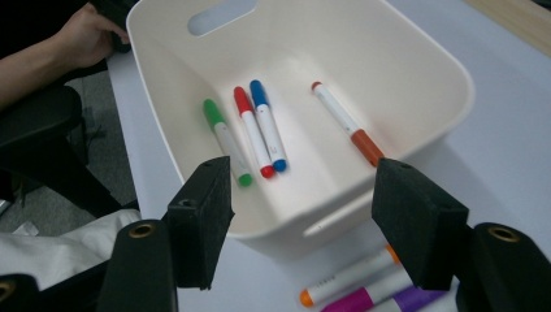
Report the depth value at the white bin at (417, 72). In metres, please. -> 0.205 m
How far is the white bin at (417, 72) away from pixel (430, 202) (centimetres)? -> 16.7 cm
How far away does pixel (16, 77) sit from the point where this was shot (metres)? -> 0.385 m
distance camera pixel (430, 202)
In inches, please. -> 2.7 in
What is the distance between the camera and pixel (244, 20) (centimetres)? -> 32.5 cm
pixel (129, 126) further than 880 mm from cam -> no
